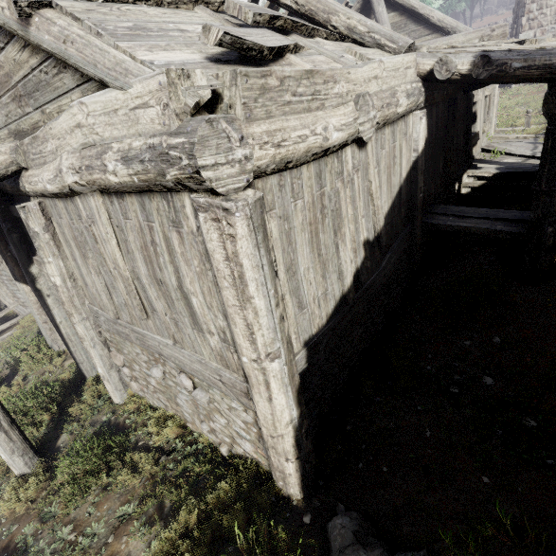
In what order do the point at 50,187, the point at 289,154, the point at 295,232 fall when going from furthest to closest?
1. the point at 50,187
2. the point at 295,232
3. the point at 289,154

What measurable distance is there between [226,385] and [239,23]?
15.3 ft

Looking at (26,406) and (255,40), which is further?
(26,406)

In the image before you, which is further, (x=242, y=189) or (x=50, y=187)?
(x=50, y=187)

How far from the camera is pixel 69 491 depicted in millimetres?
4824

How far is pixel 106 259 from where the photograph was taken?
4.26 meters

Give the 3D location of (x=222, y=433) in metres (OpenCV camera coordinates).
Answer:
(-0.84, 2.32, 4.44)

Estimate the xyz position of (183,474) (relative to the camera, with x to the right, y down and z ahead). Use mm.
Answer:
(-1464, 3029, 4568)

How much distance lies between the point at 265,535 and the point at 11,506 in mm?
4934

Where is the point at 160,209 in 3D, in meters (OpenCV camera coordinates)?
(-1.13, -0.65, 2.90)

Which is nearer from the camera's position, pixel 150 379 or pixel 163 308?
pixel 163 308

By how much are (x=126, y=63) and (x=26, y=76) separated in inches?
80.8

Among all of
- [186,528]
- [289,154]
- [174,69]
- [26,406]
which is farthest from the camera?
[26,406]

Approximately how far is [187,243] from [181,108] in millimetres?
1100

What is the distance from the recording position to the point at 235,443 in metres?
4.28

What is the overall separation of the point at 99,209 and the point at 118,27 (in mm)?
1773

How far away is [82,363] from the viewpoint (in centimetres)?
798

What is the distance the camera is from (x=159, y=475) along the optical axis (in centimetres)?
458

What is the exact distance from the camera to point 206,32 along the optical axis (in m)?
2.62

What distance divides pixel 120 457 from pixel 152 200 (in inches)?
183

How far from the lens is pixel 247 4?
3.76 meters

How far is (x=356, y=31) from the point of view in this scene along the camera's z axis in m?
5.24

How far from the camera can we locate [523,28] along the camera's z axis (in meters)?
18.7
